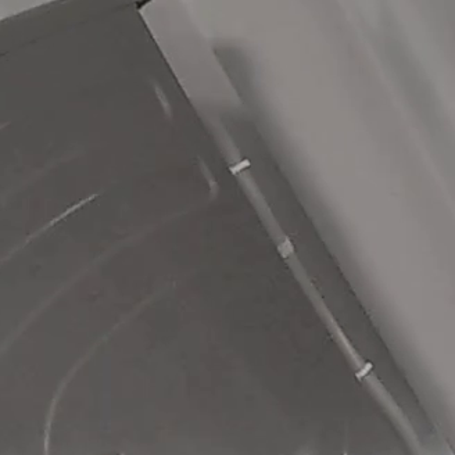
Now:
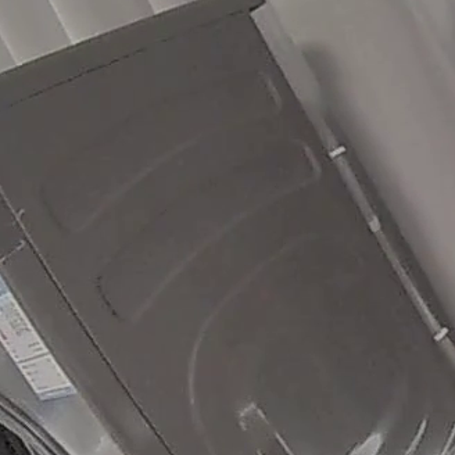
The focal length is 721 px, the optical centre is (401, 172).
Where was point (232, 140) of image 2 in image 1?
[108, 159]
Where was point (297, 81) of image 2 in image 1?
[197, 86]
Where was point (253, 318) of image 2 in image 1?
[127, 368]
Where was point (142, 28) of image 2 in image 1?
[3, 29]
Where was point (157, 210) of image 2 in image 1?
[8, 246]
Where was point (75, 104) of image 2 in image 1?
out of view
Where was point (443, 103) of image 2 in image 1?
[373, 105]
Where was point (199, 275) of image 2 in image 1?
[59, 321]
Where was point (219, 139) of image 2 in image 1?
[91, 158]
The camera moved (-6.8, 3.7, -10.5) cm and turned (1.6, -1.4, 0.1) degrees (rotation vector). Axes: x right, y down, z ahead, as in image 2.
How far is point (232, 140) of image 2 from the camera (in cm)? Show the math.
Match in image 1: (108, 159)
Lens distortion: too large to triangulate
Depth ≈ 69.6 cm
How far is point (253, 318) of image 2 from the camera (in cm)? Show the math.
Match in image 1: (127, 368)
Lens distortion: too large to triangulate
Depth ≈ 64.5 cm
